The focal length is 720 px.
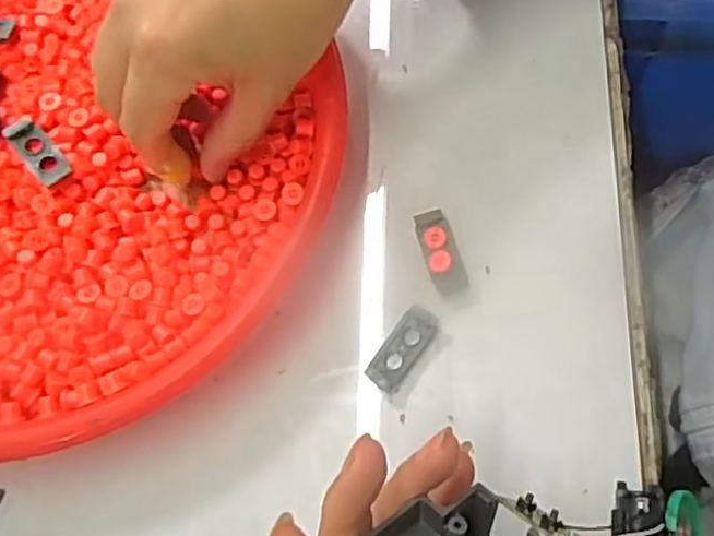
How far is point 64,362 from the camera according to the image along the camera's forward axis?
0.29 metres

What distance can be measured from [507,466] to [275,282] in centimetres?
11.1

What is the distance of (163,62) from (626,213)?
0.19 meters

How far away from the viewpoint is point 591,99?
0.32 m

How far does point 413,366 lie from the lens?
0.29 meters

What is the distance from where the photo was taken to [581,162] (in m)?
0.31

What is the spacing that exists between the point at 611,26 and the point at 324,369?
0.21m

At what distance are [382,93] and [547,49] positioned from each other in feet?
0.27

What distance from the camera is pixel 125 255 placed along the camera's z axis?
12.08 inches

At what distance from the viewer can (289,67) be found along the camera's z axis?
0.894 feet

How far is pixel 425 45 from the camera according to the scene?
0.34 metres

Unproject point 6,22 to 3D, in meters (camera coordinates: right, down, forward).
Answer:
(-0.158, -0.114, 0.349)

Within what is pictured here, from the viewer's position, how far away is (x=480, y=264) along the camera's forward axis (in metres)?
0.30

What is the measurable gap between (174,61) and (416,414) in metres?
0.16

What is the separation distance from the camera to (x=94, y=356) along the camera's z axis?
289 millimetres

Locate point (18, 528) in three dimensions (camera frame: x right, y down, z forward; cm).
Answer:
(-12.6, 9.9, 29.6)

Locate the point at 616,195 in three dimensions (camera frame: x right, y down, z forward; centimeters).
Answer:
(11.4, -3.2, 30.1)

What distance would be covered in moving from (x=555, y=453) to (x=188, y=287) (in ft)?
0.52
